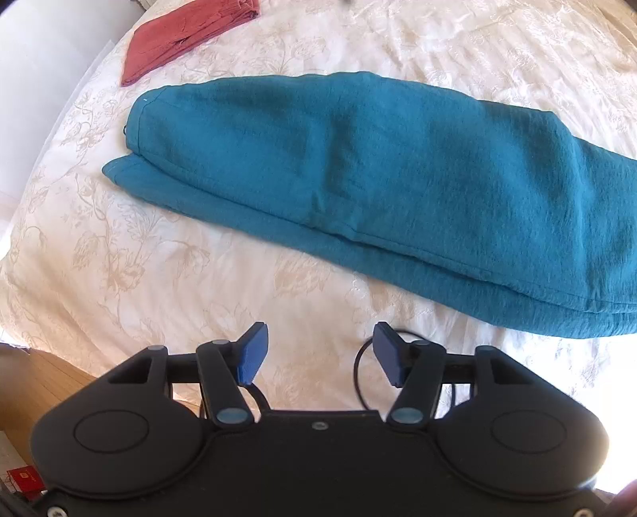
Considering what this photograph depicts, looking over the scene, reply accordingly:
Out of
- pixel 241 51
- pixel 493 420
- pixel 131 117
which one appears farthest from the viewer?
pixel 241 51

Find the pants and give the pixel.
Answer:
(358, 179)

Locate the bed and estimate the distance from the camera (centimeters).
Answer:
[167,254], 31.9 centimeters

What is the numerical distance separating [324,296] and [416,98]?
236 millimetres

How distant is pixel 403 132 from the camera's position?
0.944 feet

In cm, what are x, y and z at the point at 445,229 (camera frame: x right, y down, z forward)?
(11.7, -3.0, 26.3)

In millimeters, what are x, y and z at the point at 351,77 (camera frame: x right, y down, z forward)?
(33, -202, 281)

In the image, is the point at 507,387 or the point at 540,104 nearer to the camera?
the point at 507,387

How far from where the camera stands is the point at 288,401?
265mm

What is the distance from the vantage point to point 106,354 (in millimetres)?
314

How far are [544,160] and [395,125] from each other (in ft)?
0.566

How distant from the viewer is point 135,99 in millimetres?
403

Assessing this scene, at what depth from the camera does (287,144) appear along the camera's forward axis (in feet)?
1.011

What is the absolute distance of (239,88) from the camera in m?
0.313

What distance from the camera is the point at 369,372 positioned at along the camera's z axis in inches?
10.14

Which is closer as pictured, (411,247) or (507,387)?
(507,387)

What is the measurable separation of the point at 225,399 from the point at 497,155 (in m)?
0.318

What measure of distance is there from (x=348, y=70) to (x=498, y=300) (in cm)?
33.2

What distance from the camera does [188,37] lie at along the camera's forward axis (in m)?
0.401
